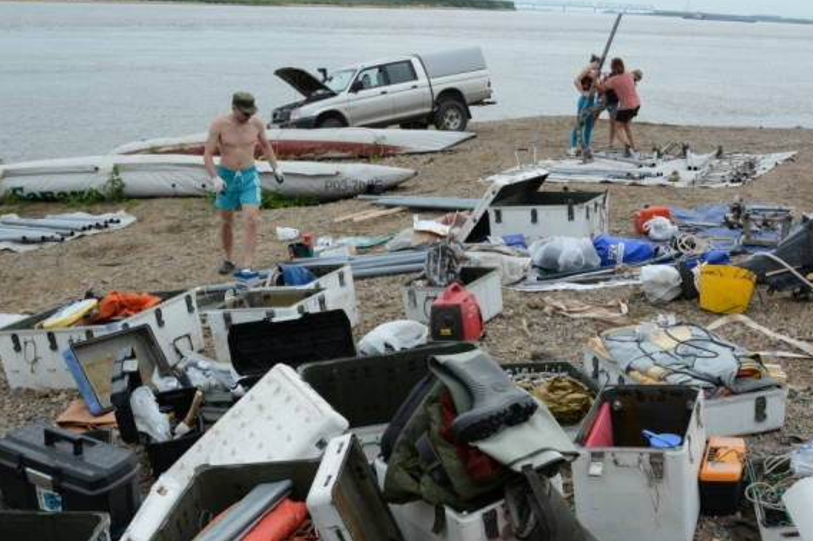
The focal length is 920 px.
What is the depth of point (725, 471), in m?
4.078
